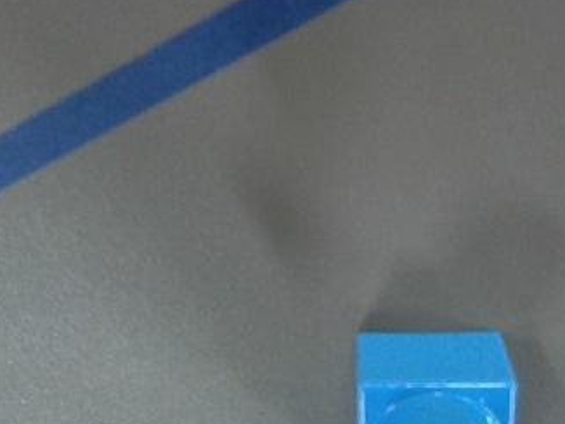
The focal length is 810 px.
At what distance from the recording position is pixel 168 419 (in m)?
0.20

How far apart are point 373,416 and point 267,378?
32 mm

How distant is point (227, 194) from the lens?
0.565 feet

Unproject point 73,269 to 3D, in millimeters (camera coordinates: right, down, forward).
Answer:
(-46, 13, 183)

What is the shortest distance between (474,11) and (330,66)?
0.03 metres

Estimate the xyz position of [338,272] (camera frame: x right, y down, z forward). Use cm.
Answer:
(1.2, 1.3, 17.8)

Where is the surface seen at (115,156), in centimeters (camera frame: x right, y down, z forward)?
(-3.5, -1.2, 17.1)

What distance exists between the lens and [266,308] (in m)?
0.18

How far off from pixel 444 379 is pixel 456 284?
0.073ft

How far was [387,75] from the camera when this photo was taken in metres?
0.16

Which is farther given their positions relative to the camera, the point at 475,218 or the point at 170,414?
the point at 170,414

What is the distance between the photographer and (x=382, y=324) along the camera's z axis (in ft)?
0.60

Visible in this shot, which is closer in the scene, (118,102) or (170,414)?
(118,102)

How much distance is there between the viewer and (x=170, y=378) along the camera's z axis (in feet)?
0.63

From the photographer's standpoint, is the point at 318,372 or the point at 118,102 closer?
the point at 118,102

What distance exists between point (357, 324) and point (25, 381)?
0.263 ft

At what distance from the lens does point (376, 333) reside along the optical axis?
0.18 m

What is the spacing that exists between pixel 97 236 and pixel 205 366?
0.04 metres

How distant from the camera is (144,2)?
15.6 centimetres

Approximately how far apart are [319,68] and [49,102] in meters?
0.06

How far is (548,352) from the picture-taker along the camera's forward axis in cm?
18.3
